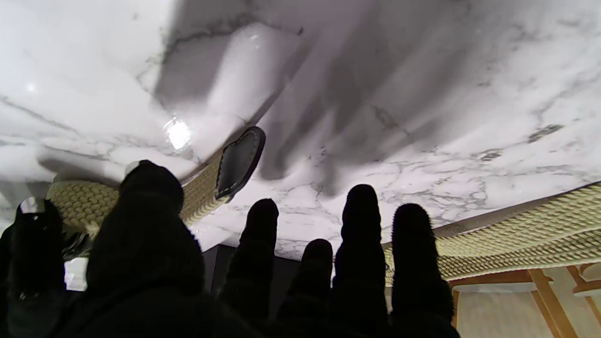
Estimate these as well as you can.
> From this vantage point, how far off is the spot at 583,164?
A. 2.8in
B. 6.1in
B
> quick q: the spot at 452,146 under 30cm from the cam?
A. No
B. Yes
B
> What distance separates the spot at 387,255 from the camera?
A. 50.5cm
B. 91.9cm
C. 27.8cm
C
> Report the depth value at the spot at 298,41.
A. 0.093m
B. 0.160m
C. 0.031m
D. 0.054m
A
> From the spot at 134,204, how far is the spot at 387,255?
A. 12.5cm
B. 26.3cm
B
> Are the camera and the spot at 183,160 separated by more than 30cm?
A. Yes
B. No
B
